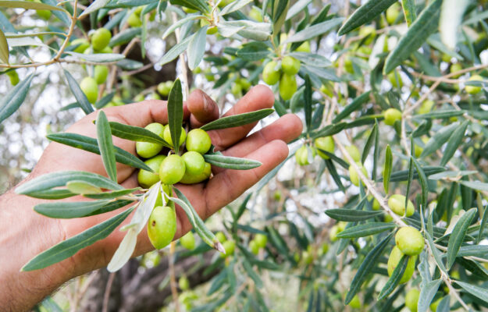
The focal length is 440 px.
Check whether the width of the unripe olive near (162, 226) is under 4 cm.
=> Yes
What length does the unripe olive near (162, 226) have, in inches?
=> About 1.0 in
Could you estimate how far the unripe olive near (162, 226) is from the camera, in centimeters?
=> About 25.8 cm
